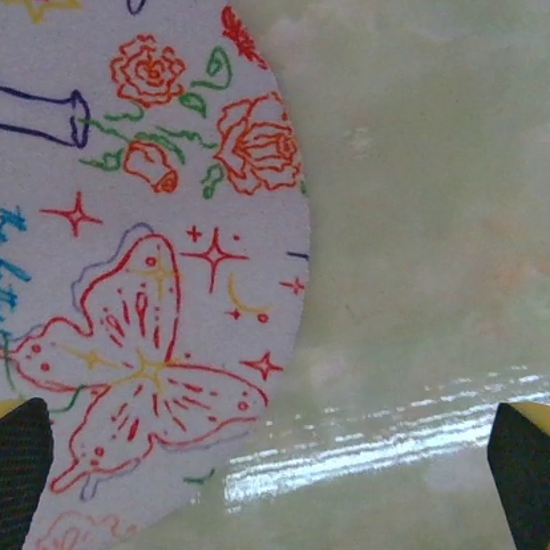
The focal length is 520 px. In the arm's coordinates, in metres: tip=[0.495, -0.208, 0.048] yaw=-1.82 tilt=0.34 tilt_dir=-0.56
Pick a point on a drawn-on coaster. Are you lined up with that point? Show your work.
Drawn-on coaster: pixel (73, 211)
Spot straight below the gripper: (256, 338)
Offset right in the image ~ -0.040 m
Offset up in the image ~ 0.030 m
Image right, in the arm's axes = (cos(yaw), sin(yaw)) = (cos(-1.82), sin(-1.82)) = (-0.247, -0.969)
Image up, in the arm's axes = (-sin(yaw), cos(yaw)) = (0.969, -0.247)
Move = offset right * image right + offset up * image up = -0.040 * (-0.247, -0.969) + 0.030 * (0.969, -0.247) = (0.039, 0.031) m
Target = tip + move = (0.495, -0.208) + (0.039, 0.031) = (0.534, -0.177) m
Length of the move = sqrt(0.039**2 + 0.031**2) = 0.050 m
Lined up (within 0.02 m)? 0.050 >= 0.02, so no
